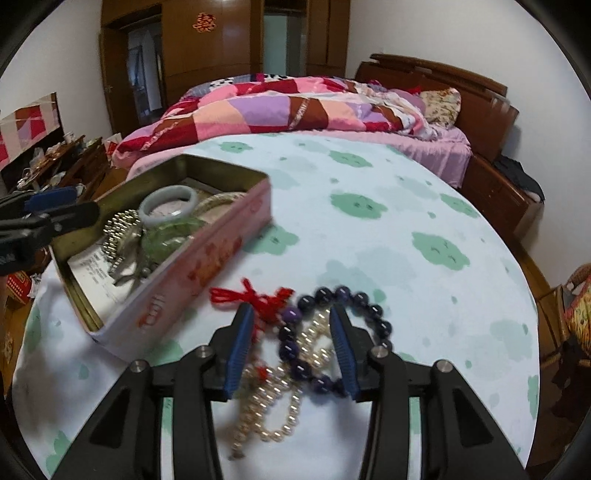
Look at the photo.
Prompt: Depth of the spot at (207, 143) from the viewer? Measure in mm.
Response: ~363 mm

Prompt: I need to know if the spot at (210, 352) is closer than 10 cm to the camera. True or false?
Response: true

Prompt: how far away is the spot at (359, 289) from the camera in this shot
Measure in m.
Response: ~0.172 m

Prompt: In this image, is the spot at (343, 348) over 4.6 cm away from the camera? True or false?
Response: true

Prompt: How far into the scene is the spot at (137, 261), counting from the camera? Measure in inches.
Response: ~6.9 in

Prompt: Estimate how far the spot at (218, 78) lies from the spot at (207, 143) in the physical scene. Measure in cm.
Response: ~298.9 cm

